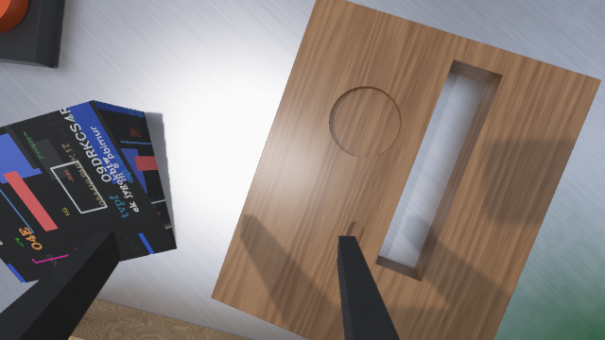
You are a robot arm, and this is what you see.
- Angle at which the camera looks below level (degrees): 82°
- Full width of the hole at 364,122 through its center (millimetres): 36 millimeters
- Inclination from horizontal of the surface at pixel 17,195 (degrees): 28°
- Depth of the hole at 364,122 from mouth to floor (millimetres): 6 millimeters
